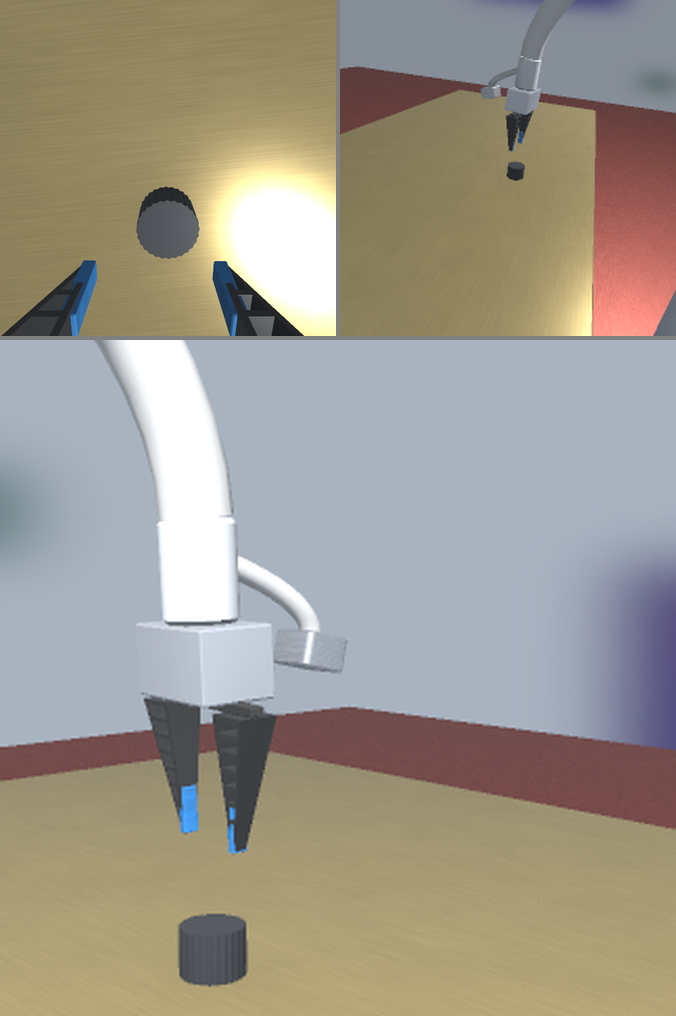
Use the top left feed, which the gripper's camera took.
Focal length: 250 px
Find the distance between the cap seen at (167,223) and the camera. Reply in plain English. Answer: Around 16.4 cm.
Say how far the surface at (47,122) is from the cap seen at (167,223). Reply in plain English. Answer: Around 11.2 cm, point to point.
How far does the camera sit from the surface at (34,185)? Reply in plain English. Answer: Roughly 18.7 cm.
